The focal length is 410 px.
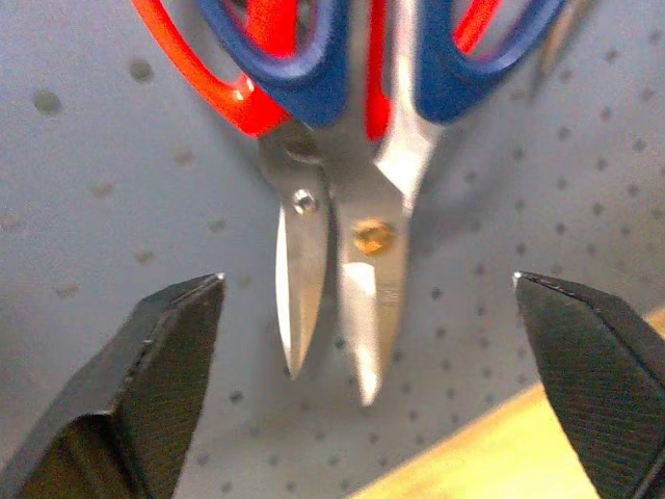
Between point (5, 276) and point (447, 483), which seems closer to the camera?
point (5, 276)

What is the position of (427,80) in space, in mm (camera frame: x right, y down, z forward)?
(20, -37, 86)

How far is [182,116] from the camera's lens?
4.77 inches

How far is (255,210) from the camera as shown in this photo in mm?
139

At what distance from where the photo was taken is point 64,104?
113 millimetres

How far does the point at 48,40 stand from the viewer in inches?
4.16

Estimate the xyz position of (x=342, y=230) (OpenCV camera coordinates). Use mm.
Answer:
(3, -7, 125)

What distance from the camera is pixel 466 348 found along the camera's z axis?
21.1 cm

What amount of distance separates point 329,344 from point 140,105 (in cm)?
11.5

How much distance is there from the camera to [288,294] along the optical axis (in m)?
0.135

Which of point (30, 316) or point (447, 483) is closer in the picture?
point (30, 316)

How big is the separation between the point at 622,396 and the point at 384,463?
186mm

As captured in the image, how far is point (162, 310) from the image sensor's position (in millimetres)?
76

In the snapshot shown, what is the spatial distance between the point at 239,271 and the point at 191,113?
0.055m

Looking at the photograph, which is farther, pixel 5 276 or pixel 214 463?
pixel 214 463

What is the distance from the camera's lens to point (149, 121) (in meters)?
0.120

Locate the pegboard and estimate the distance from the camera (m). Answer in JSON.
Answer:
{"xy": [94, 199], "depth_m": 0.124}
